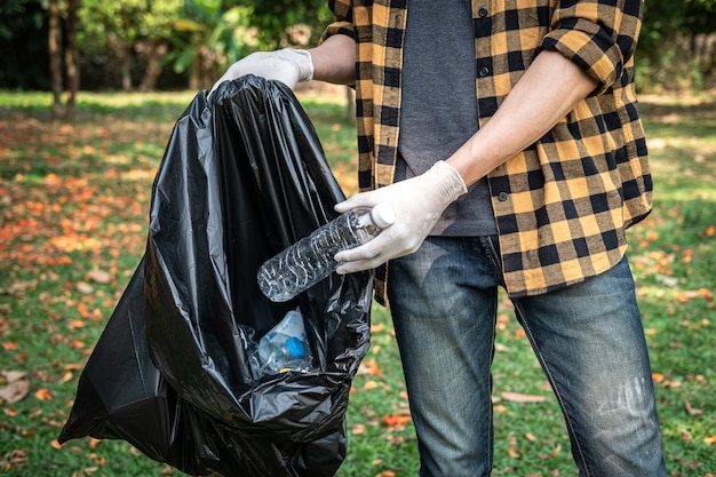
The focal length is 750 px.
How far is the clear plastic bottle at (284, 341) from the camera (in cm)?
167.7
